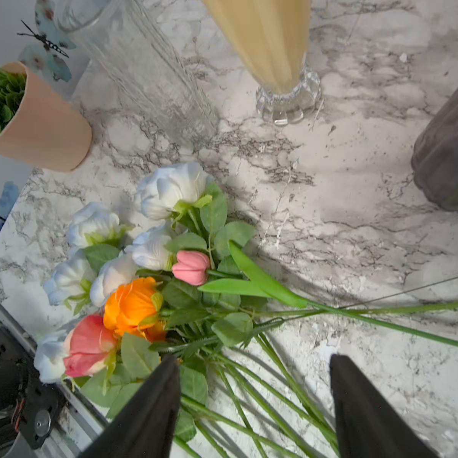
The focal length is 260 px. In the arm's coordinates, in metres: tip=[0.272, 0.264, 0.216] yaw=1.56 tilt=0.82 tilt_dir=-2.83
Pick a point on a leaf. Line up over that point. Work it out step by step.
Leaf: pixel (232, 328)
Where the gripper would land: (310, 333)
Error right in the image ≈ -0.068 m
Error up in the image ≈ 0.006 m
Image right, in the arm's axes = (cos(yaw), sin(yaw)) = (cos(1.56), sin(1.56)) = (0.011, 1.000)
Image up, in the arm's axes = (-sin(yaw), cos(yaw)) = (-1.000, 0.011)
Move = error right * image right + error up * image up = -0.068 * (0.011, 1.000) + 0.006 * (-1.000, 0.011) = (-0.007, -0.068) m
Goal = tip + move = (0.272, 0.264) + (-0.007, -0.068) = (0.265, 0.196) m
Length of the move = sqrt((-0.007)^2 + (-0.068)^2) = 0.068 m
Already lined up (within 0.02 m)? 0.068 >= 0.02, so no
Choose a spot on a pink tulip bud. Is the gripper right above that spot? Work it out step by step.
Pink tulip bud: pixel (189, 269)
Where the gripper would land: (310, 333)
Error right in the image ≈ -0.115 m
Error up in the image ≈ 0.061 m
Image right, in the arm's axes = (cos(yaw), sin(yaw)) = (cos(1.56), sin(1.56)) = (0.011, 1.000)
Image up, in the arm's axes = (-sin(yaw), cos(yaw)) = (-1.000, 0.011)
Move = error right * image right + error up * image up = -0.115 * (0.011, 1.000) + 0.061 * (-1.000, 0.011) = (-0.062, -0.114) m
Goal = tip + move = (0.272, 0.264) + (-0.062, -0.114) = (0.210, 0.150) m
Length of the move = sqrt((-0.062)^2 + (-0.114)^2) = 0.130 m
Lined up (within 0.02 m)? 0.130 >= 0.02, so no
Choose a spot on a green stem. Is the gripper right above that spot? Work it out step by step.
Green stem: pixel (207, 412)
Where the gripper would land: (310, 333)
Error right in the image ≈ -0.108 m
Error up in the image ≈ -0.075 m
Image right, in the arm's axes = (cos(yaw), sin(yaw)) = (cos(1.56), sin(1.56)) = (0.011, 1.000)
Image up, in the arm's axes = (-sin(yaw), cos(yaw)) = (-1.000, 0.011)
Move = error right * image right + error up * image up = -0.108 * (0.011, 1.000) + (-0.075) * (-1.000, 0.011) = (0.074, -0.109) m
Goal = tip + move = (0.272, 0.264) + (0.074, -0.109) = (0.346, 0.155) m
Length of the move = sqrt(0.074^2 + (-0.109)^2) = 0.132 m
Lined up (within 0.02 m)? 0.132 >= 0.02, so no
